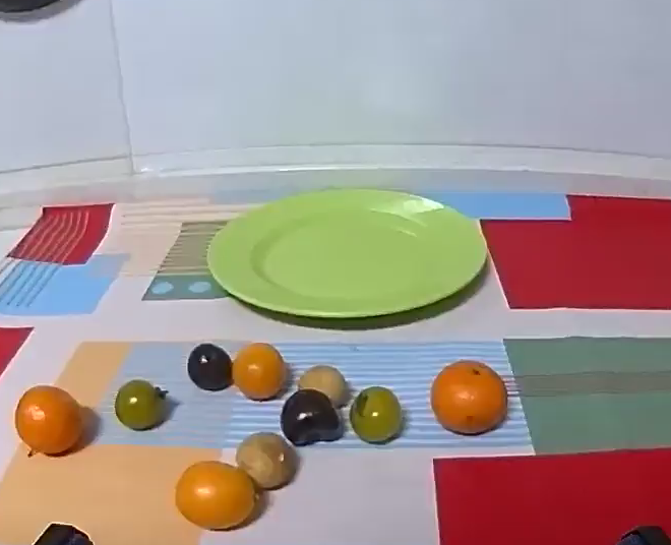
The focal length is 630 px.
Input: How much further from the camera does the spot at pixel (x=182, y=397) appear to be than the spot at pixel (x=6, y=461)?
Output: 5.0 centimetres
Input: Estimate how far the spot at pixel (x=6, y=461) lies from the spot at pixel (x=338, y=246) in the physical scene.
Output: 30.8 centimetres
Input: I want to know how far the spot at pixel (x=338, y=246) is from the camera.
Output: 51.9 centimetres
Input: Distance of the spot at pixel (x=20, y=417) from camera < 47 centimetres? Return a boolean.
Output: True
